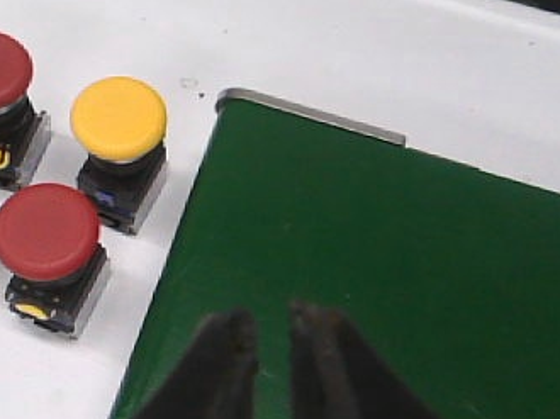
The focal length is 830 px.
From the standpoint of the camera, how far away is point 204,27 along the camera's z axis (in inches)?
17.38

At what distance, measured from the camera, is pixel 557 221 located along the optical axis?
1.113 ft

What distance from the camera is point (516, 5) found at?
0.479 m

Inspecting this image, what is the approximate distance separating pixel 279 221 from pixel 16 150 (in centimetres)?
12.3

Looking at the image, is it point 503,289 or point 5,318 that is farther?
point 5,318

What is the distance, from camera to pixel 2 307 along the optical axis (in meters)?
0.360

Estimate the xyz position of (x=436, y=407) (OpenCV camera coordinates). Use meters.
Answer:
(0.056, 0.070, 0.300)

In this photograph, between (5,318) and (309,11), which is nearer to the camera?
(5,318)

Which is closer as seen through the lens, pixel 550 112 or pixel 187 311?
pixel 187 311

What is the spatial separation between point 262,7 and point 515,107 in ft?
0.481

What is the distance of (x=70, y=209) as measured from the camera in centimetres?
30.4

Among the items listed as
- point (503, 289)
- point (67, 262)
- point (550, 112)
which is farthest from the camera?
point (550, 112)

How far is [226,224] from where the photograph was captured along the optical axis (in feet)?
1.043

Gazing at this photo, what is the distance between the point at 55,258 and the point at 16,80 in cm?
7.9

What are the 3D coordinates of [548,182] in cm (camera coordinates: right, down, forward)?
(13.7, -1.4, 42.7)

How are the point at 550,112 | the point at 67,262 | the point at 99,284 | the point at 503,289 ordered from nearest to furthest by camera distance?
1. the point at 67,262
2. the point at 503,289
3. the point at 99,284
4. the point at 550,112

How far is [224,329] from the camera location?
11.2cm

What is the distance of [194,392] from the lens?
0.308ft

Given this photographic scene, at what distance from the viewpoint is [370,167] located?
0.338 m

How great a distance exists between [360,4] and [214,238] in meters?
0.207

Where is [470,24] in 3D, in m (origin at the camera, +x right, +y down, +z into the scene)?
(0.108, -0.104, 0.467)

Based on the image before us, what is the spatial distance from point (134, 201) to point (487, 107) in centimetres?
20.0

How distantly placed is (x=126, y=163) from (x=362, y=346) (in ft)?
0.788
